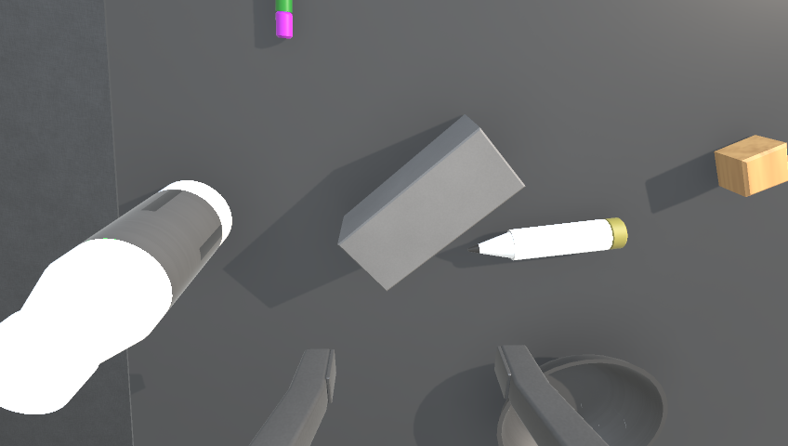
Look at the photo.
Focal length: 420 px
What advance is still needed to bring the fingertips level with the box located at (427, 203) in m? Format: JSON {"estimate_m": 0.064}
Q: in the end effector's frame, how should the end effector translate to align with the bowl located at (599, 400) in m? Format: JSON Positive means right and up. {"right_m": 0.139, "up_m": -0.127}
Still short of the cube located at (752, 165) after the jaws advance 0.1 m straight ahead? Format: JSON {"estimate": false}
